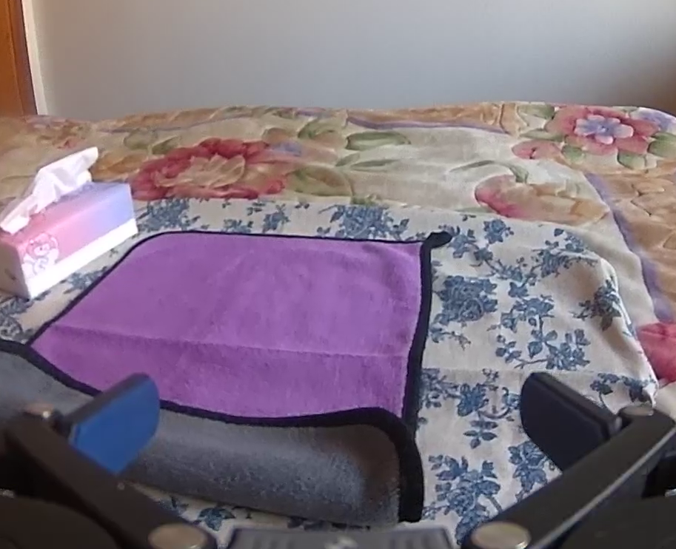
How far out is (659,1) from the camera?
129.9 centimetres

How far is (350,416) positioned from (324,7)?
155.3cm

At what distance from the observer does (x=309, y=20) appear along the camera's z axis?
5.152 feet

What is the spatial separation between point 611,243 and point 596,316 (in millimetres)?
171

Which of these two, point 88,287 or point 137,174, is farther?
point 137,174

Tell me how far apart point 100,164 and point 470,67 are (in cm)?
115.6

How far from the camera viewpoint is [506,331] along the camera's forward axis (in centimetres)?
37.9

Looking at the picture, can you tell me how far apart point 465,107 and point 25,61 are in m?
1.72

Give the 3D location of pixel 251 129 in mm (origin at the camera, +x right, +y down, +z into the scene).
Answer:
(-149, -248, 910)

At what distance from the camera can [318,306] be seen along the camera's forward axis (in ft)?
1.35

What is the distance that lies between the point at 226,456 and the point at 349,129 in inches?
28.03

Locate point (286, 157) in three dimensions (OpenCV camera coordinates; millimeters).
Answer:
(-77, -174, 805)

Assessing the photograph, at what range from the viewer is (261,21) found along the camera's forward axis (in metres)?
1.60

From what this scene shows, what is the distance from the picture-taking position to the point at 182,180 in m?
0.75

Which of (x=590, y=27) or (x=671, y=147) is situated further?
(x=590, y=27)

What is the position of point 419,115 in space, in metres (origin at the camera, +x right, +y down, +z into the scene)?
(0.137, -0.267, 0.890)

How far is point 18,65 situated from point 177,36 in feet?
2.17

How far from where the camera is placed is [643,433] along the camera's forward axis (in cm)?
7.8

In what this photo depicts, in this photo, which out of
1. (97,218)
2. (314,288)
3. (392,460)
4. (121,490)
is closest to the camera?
(121,490)

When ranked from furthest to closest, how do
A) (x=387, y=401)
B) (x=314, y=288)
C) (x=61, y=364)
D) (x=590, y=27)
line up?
(x=590, y=27), (x=314, y=288), (x=61, y=364), (x=387, y=401)

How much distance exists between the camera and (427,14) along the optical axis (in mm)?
1493

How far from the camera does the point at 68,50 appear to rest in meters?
1.76

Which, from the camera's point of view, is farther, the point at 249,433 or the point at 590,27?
the point at 590,27
